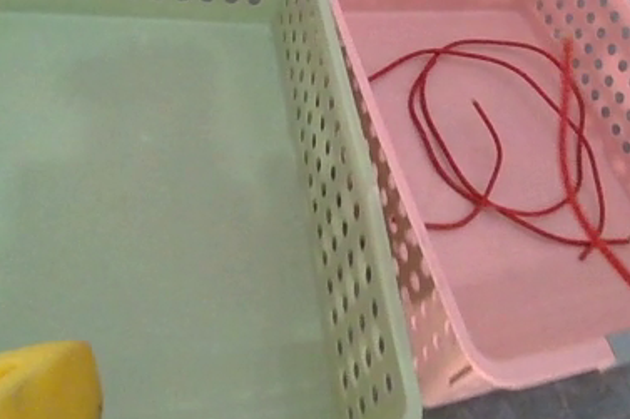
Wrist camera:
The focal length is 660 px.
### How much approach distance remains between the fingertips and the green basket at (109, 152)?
234 mm

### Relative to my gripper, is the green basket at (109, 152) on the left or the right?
left

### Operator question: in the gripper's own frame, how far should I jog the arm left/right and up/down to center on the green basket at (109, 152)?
146 mm left and 90 mm down

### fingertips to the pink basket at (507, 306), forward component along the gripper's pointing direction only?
213 mm

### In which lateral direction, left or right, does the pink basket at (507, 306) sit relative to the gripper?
right

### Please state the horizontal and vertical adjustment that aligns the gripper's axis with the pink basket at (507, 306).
66 mm right and 172 mm down

